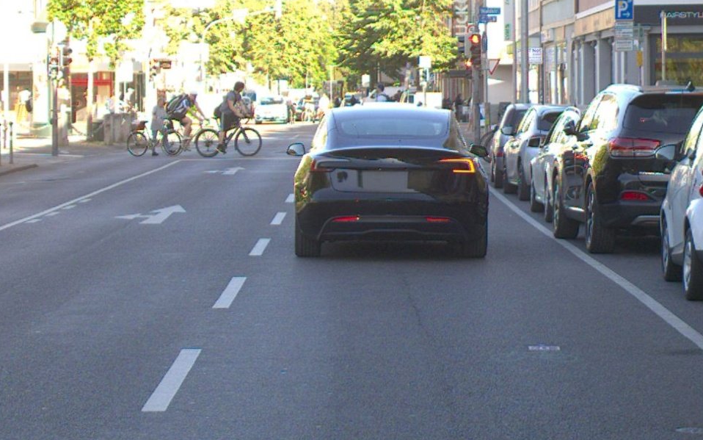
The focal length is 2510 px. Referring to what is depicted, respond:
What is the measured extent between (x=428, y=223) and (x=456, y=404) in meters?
10.3

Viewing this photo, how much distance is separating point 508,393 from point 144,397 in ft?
6.23

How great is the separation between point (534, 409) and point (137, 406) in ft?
6.43

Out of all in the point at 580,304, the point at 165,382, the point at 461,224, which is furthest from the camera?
the point at 461,224

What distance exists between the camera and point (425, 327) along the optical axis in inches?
662

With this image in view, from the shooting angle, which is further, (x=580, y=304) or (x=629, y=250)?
(x=629, y=250)

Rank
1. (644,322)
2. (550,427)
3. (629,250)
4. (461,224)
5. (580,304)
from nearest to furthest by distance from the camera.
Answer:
(550,427) < (644,322) < (580,304) < (461,224) < (629,250)

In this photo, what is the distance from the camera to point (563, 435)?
11702 mm

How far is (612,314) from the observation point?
17.9 m

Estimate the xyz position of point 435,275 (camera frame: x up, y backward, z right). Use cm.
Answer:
(-47, -2140, 72)

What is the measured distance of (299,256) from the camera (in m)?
24.0

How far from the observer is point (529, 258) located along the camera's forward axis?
23911 millimetres

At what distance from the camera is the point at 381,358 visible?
14.7 m

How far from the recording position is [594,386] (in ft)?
43.8

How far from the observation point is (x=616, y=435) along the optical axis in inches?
457

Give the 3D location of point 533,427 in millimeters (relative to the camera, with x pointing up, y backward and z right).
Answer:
(-969, -11879, 860)

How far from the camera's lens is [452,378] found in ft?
45.0

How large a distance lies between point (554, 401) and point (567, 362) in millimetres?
1768

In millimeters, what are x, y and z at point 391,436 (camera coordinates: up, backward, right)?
(-966, -11342, 182)

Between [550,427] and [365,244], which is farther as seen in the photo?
[365,244]

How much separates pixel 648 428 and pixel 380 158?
11.3m

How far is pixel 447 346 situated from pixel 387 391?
234 cm

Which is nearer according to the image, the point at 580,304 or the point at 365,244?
the point at 580,304
